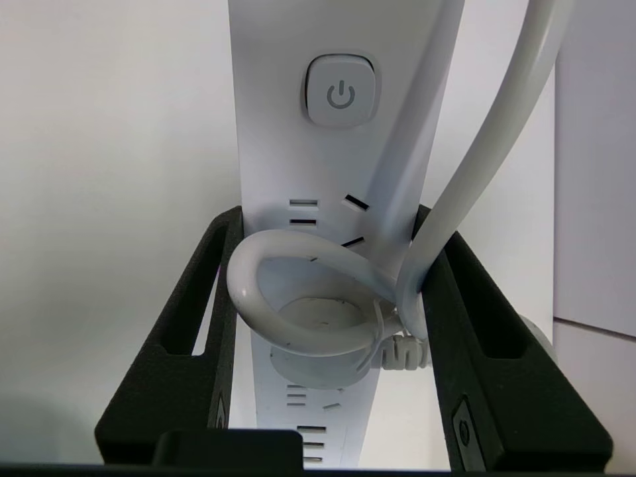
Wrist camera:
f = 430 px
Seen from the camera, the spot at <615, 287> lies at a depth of 27.9 cm.
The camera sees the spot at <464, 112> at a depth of 30.4 cm.
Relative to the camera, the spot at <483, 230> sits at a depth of 31.5 cm.
